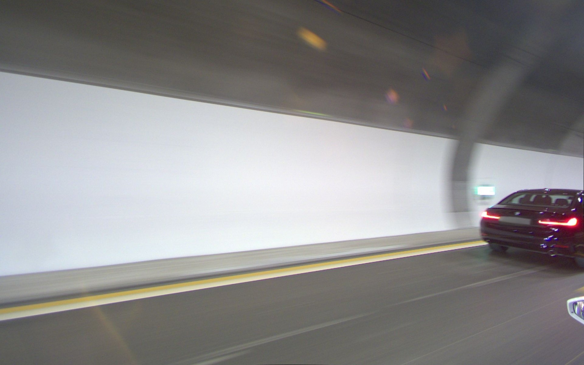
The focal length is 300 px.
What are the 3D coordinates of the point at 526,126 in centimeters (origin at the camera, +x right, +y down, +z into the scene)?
(926, -225, 1194)

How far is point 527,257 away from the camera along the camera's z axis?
15.7 ft

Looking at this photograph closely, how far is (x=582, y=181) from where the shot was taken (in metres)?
16.4

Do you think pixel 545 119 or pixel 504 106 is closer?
pixel 504 106

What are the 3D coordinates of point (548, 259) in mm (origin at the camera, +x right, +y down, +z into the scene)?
(3944, 1113, 4644)

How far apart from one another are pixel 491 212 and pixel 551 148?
12.3 metres

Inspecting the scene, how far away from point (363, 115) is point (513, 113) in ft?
23.1

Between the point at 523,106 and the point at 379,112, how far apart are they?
686 cm

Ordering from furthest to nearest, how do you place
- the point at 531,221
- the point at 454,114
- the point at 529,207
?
the point at 454,114 → the point at 529,207 → the point at 531,221

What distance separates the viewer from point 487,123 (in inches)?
423

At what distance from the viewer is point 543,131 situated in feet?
42.2

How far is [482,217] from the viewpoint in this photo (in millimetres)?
5366

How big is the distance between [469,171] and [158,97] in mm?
10657

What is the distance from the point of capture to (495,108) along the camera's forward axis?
34.5ft

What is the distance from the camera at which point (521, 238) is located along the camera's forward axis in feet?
16.1

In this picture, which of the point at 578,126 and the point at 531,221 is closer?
the point at 531,221

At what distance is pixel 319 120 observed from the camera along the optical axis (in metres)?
7.47

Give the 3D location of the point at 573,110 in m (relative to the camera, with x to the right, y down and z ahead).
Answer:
(11.86, -3.05, 12.74)

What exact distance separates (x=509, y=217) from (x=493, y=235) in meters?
0.40

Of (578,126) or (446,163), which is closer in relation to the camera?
(446,163)

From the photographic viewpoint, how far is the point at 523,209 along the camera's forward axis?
4.77 meters

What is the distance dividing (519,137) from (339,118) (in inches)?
360

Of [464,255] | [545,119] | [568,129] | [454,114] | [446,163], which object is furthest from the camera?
[568,129]
